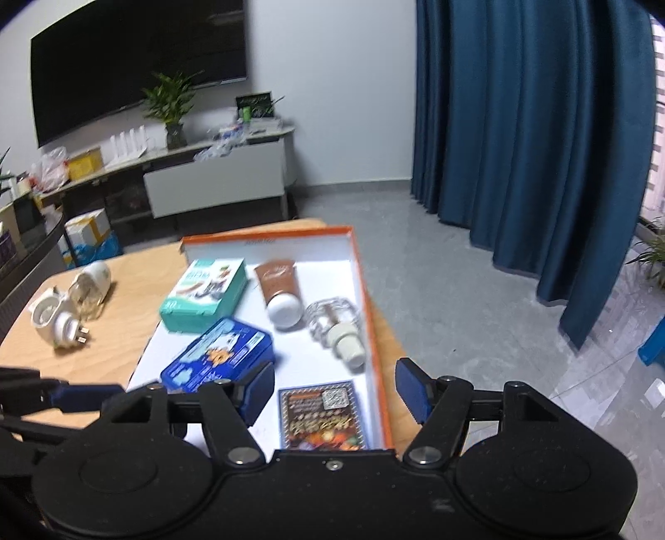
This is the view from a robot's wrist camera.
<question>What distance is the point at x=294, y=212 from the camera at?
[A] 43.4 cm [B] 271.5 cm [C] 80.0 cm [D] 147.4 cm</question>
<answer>D</answer>
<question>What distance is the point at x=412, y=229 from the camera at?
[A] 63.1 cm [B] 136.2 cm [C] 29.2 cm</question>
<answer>B</answer>
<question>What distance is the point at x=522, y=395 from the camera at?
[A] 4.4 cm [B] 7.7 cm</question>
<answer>B</answer>
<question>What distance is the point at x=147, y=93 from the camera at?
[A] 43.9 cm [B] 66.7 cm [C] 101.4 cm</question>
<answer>C</answer>
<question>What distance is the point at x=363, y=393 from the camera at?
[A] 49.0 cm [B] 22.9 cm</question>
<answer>B</answer>
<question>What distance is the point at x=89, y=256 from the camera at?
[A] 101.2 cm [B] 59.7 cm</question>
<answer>A</answer>
